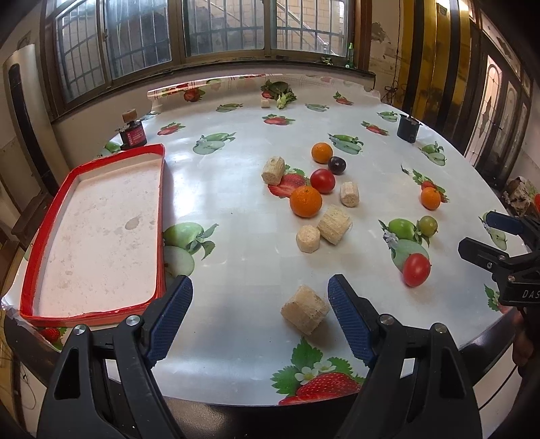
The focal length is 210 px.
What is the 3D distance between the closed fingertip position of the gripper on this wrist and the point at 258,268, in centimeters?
6.0

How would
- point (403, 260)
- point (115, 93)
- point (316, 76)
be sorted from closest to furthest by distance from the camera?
1. point (403, 260)
2. point (316, 76)
3. point (115, 93)

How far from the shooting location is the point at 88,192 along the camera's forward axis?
279 mm

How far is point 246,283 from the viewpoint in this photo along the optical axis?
0.180 metres

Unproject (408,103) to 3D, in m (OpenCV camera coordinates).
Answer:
(1.103, -0.876, 1.054)

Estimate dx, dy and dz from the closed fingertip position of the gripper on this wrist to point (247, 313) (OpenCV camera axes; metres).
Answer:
(-0.010, 0.041, 0.029)

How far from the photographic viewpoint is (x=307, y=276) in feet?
0.601

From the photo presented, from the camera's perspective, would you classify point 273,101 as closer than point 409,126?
No

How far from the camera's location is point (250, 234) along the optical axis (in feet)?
0.716

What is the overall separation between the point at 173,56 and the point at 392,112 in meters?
1.446

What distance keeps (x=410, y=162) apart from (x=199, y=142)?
0.437 metres

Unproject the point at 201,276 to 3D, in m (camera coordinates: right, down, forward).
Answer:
(-0.053, 0.051, 0.184)

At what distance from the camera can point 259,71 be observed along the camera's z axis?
3.696 feet

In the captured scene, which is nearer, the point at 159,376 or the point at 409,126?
the point at 159,376

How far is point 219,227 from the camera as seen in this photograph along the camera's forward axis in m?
0.226

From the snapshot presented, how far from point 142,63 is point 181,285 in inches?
73.34

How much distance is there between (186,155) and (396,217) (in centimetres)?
35.0

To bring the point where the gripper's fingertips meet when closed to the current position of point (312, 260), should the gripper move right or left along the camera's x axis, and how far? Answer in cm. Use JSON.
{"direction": "right", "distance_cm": 5.2}

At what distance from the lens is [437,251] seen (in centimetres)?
19.0

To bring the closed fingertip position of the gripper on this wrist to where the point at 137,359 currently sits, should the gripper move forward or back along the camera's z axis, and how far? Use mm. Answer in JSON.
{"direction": "back", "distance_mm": 81}

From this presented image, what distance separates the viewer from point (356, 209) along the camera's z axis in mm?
242

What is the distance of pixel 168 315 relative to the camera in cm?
8.1

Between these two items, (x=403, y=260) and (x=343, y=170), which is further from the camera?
(x=343, y=170)

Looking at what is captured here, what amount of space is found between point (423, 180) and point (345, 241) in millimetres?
247

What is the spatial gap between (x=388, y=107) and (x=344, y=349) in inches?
32.17

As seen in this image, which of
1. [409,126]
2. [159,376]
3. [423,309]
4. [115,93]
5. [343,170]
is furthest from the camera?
[115,93]

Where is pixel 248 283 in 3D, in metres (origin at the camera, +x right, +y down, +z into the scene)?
(-0.010, 0.055, 0.179)
